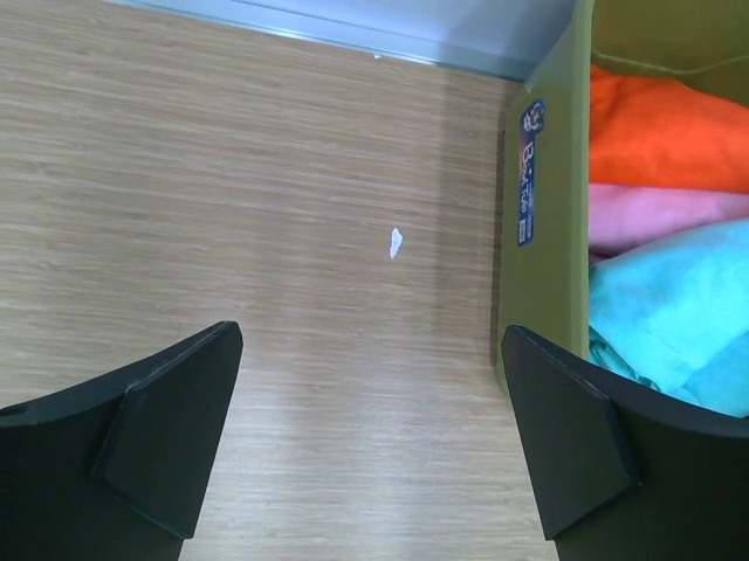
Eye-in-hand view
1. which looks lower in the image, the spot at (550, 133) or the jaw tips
the jaw tips
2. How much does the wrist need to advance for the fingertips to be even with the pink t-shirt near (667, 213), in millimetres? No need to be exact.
192
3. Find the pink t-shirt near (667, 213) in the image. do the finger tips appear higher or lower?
lower
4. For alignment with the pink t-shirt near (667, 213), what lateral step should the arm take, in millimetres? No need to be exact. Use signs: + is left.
-234
